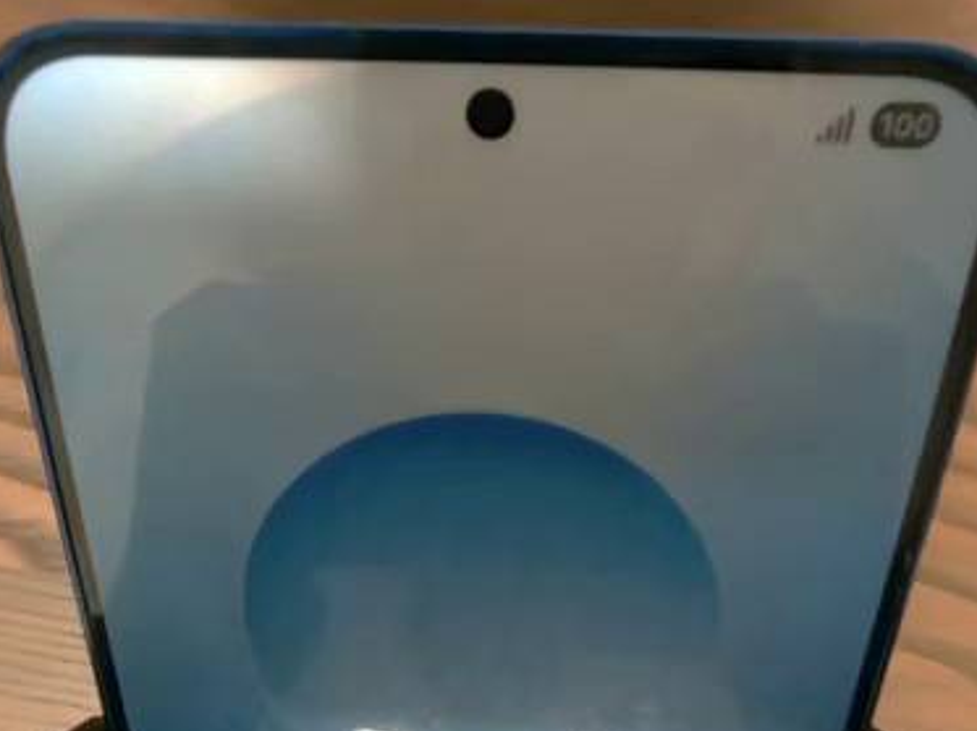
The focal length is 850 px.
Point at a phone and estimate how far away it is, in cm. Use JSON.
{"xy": [501, 305], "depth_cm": 6.6}
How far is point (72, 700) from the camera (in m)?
0.17
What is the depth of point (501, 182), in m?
0.06
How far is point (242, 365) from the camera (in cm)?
6.9
